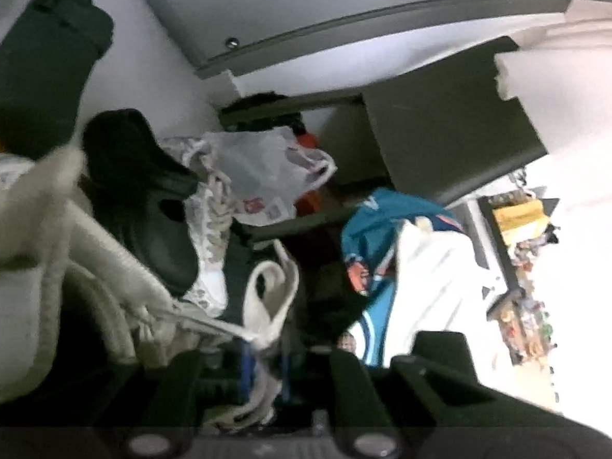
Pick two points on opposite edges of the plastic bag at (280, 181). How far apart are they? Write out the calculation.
Real size: about 19.4 cm
Edge pixels: (262, 131), (294, 217)
Size in pixels = sqrt((294 - 262)^2 + (217 - 131)^2) = 92 px
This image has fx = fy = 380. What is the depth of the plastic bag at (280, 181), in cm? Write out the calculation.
Depth = focal length * real size / size in pixels = 380 * 19.4 / 92 = 80.1 cm
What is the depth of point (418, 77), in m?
0.802
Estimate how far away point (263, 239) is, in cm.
76.7
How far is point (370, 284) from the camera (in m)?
0.571
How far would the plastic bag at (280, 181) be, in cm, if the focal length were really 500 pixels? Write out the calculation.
Depth = focal length * real size / size in pixels = 500 * 19.4 / 92 = 105.4 cm
